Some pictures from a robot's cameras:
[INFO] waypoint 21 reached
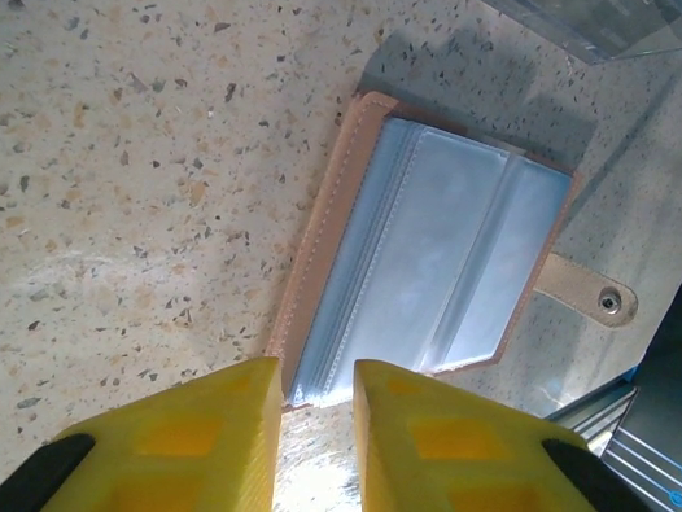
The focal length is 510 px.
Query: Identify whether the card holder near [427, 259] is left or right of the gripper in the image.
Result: Right.
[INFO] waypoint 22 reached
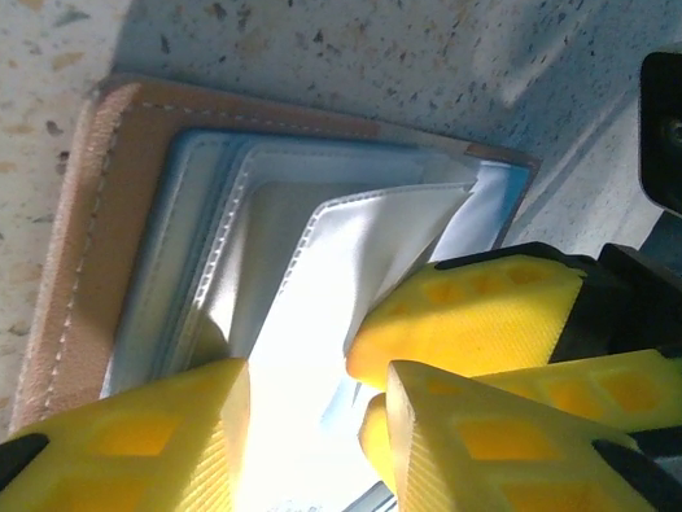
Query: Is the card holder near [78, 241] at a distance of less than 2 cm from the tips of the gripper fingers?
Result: No.
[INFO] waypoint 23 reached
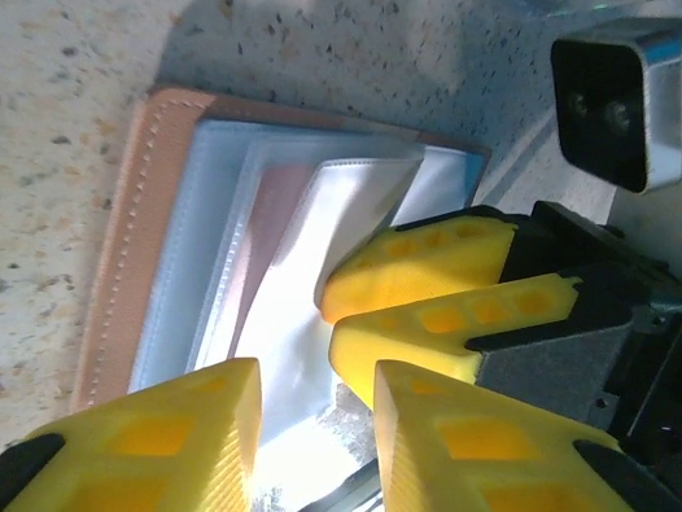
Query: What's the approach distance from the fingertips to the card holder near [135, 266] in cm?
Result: 2.3 cm.
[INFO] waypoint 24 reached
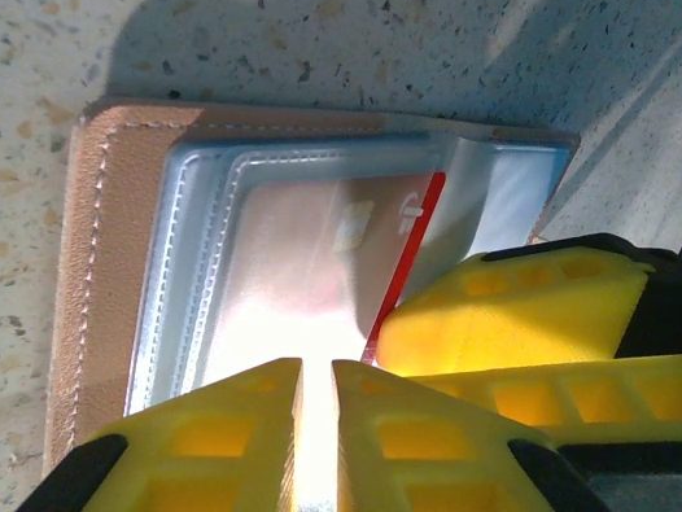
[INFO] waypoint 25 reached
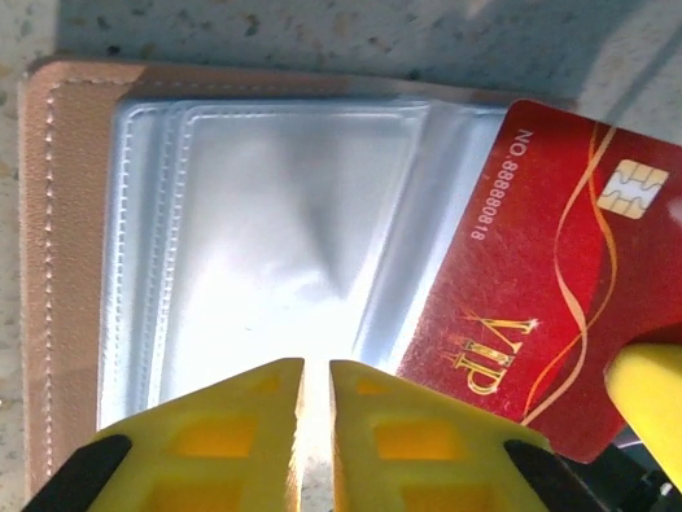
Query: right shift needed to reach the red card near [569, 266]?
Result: Yes.
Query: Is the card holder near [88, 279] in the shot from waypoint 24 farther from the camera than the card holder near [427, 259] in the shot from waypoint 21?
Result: No.
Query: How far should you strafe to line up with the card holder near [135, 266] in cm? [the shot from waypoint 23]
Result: 4.0 cm to the left.
